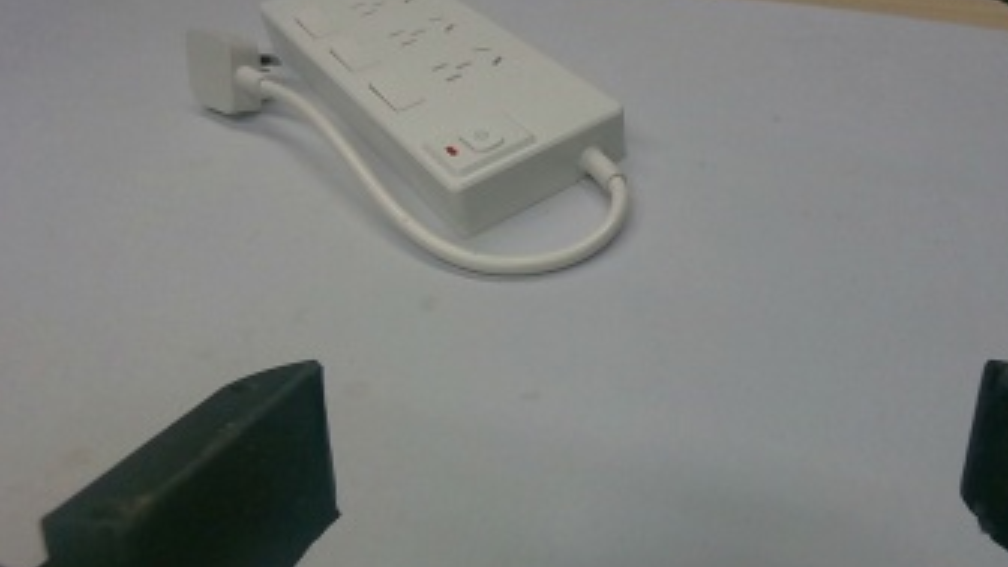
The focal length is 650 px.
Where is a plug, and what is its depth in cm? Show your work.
Position in the image: (220, 52)
Opposite edges: (225, 34), (225, 112)
Apparent size = 112 - 34 = 78 px
Actual size ≈ 3.6 cm
Depth = focal length * actual size / apparent size = 650 * 3.6 / 78 = 30.0 cm
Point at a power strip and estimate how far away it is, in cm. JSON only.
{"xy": [466, 109], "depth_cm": 28.0}
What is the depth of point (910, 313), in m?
0.235
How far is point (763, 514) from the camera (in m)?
0.187
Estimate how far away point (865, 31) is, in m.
0.366
